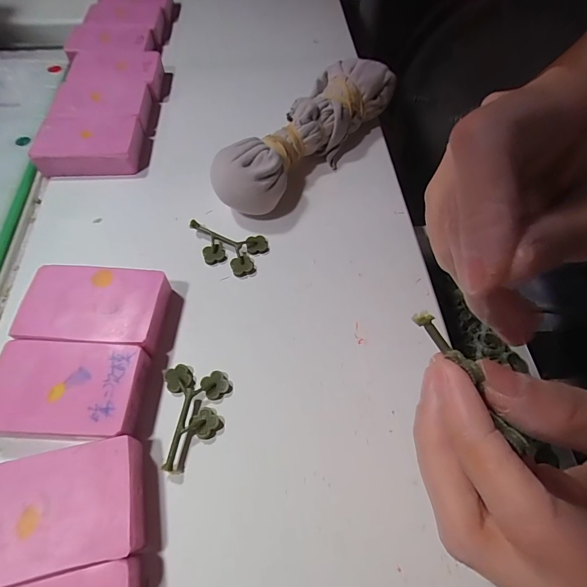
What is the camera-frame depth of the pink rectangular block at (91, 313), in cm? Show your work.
Edge pixels: (23, 297), (166, 312)
True size across the view ≈ 7.9 cm
Size in pixels = sqrt((166 - 23)^2 + (312 - 297)^2) = 144 px
Focal length ≈ 370 px
Depth = focal length * true size / size in pixels = 370 * 7.9 / 144 = 20.3 cm
